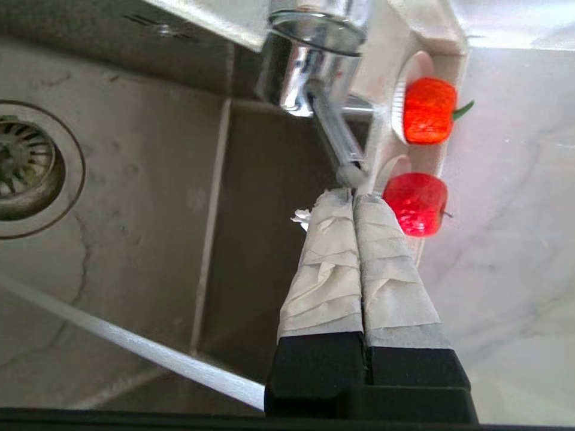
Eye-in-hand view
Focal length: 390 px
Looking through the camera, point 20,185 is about 36.8cm away.
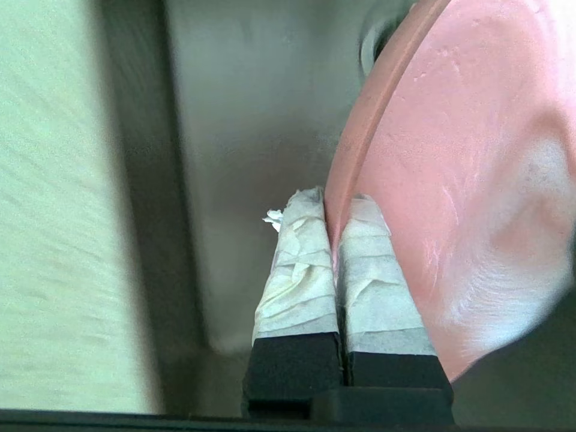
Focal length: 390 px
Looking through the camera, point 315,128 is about 39.5cm away.
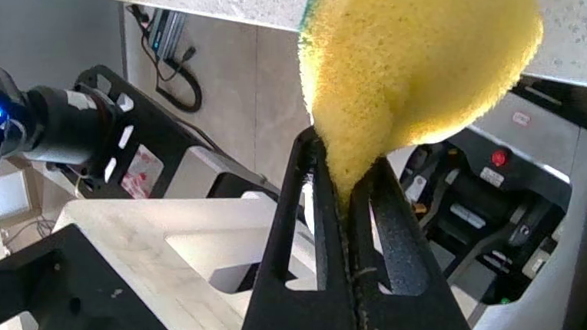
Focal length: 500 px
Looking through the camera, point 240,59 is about 164.2cm away.
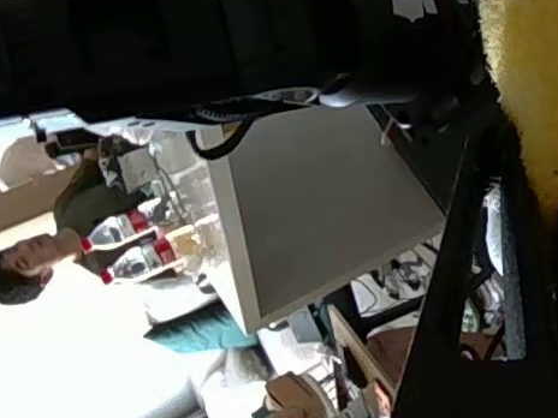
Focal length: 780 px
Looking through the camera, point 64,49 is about 37.7cm away.
